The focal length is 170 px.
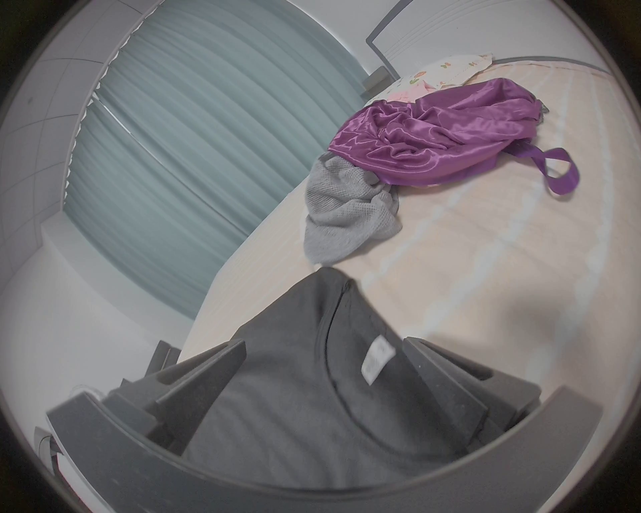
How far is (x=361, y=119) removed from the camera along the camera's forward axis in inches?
8.89

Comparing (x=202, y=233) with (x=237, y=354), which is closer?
(x=237, y=354)

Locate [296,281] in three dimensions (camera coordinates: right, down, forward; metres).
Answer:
(-0.038, 0.043, 0.285)

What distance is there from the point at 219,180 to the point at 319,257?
4.590 feet

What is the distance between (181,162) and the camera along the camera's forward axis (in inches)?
40.54

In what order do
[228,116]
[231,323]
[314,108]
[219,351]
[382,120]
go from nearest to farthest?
[219,351]
[382,120]
[231,323]
[228,116]
[314,108]

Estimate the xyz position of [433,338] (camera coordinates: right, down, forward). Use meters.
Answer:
(0.082, 0.059, 0.102)

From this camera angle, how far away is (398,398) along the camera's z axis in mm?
87

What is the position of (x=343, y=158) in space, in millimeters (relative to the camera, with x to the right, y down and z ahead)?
(32, -131, 214)

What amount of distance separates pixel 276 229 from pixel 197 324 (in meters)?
0.652

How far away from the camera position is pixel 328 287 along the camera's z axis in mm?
200

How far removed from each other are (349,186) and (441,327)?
0.619 ft

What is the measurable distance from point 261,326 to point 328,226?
16.9 centimetres

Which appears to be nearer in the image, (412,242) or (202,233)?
(412,242)

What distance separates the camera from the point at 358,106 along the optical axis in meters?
1.156

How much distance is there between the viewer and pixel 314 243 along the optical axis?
0.256 m

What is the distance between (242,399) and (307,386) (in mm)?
118

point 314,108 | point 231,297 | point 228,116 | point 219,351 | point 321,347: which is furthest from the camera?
point 314,108

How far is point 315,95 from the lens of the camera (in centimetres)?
104.8

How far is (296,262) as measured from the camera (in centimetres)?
33.4

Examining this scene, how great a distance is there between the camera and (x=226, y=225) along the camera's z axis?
1439 mm

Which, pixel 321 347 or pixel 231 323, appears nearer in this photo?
pixel 321 347

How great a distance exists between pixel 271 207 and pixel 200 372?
1.519m
